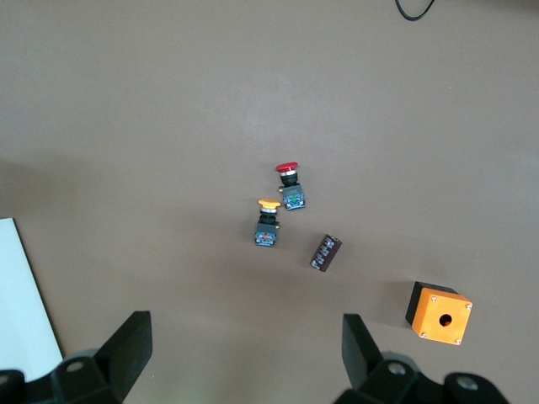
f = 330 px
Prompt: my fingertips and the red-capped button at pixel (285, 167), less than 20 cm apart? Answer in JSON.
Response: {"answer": false}

